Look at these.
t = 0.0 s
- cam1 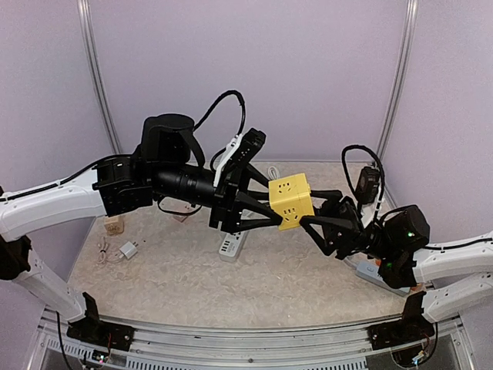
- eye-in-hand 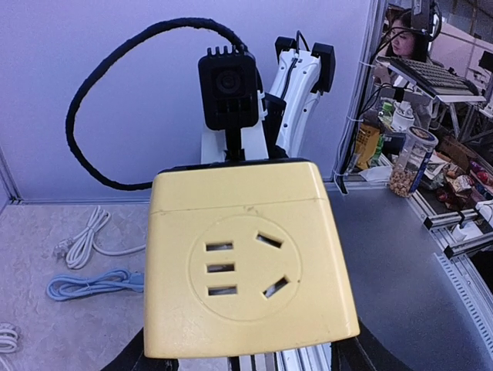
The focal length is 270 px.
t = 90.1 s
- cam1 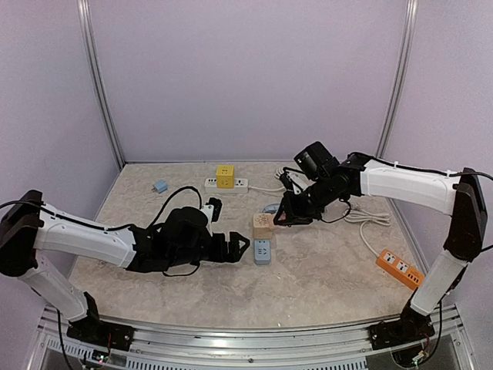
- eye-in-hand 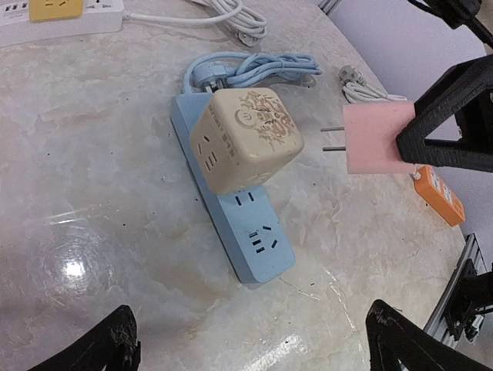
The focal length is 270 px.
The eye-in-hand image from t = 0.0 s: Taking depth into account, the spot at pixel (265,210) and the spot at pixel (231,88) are 104 millimetres apart.
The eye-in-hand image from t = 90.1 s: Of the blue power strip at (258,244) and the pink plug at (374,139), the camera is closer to the pink plug.
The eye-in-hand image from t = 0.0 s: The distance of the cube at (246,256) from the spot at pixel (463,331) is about 644 millimetres.
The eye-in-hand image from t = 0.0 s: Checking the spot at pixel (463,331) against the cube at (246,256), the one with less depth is the cube at (246,256).
